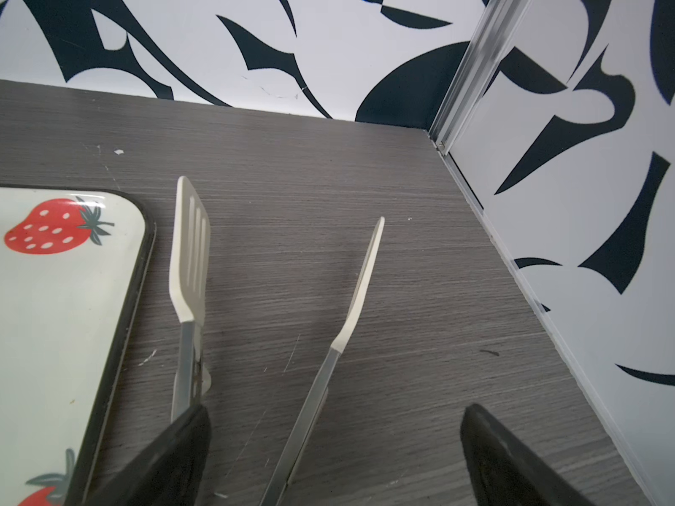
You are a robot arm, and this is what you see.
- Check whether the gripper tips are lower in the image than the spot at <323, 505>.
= no
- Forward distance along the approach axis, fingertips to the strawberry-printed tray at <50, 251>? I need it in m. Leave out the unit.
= 0.127
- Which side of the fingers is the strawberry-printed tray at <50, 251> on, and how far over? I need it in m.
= 0.206 left
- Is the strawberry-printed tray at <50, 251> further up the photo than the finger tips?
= yes
